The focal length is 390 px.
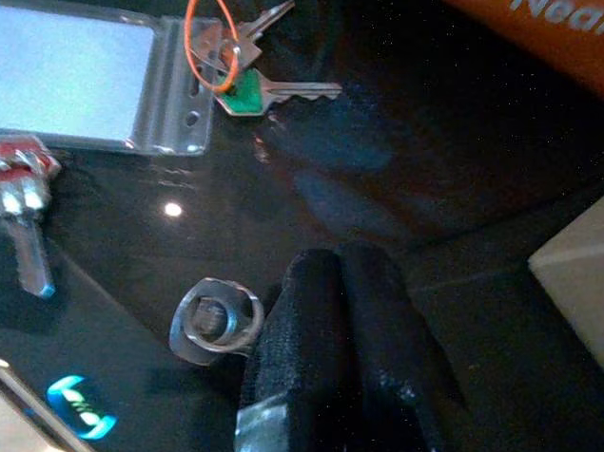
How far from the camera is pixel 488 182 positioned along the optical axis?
0.465 feet

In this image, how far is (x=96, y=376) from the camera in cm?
11.0

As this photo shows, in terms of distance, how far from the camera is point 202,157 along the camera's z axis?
13.5 cm

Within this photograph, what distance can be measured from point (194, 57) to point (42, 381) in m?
0.115

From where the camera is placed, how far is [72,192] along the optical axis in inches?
4.97

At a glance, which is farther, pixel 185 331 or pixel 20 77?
pixel 20 77

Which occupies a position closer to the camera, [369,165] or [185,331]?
[185,331]

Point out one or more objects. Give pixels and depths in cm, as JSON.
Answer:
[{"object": "green-capped key", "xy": [248, 94], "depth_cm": 13.9}]

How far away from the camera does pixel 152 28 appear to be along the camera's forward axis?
14.3cm

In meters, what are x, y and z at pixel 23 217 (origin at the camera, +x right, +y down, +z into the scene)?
(-0.086, -0.003, 0.117)

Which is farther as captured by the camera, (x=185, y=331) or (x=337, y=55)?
(x=337, y=55)

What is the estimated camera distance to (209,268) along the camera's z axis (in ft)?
0.401

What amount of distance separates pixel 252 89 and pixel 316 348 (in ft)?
0.352

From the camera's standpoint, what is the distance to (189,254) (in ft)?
0.405

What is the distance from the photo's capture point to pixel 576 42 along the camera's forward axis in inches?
5.39

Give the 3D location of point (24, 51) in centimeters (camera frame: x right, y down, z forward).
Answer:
(-9.8, -6.2, 13.4)

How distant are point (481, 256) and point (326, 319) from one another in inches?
3.53
